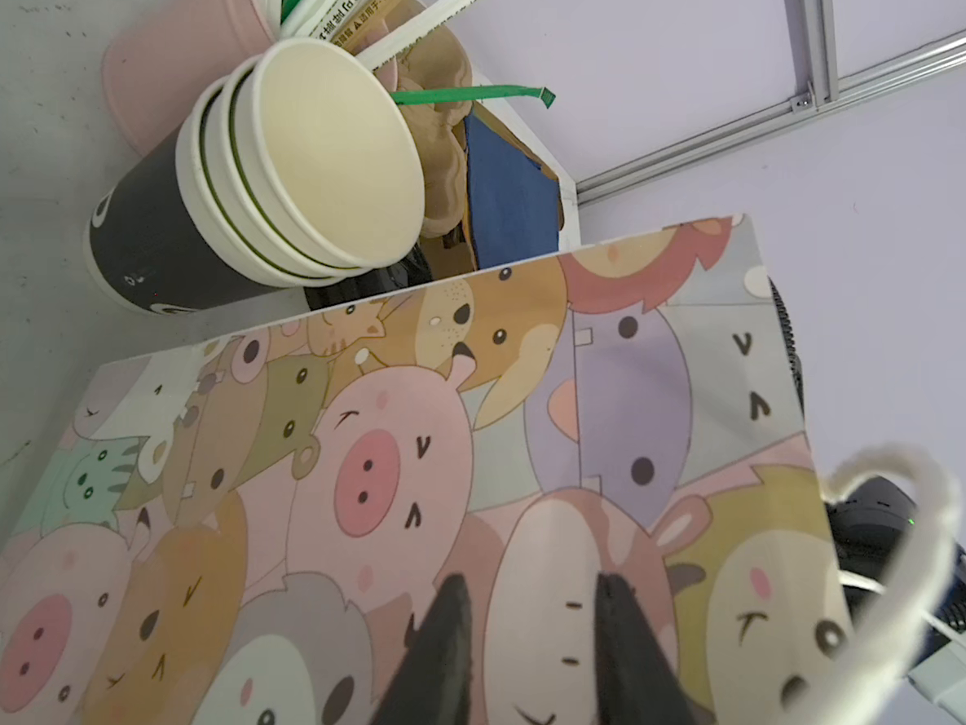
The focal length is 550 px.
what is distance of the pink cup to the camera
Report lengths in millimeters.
252

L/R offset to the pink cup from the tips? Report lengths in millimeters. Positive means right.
-162

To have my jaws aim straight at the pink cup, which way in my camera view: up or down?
up

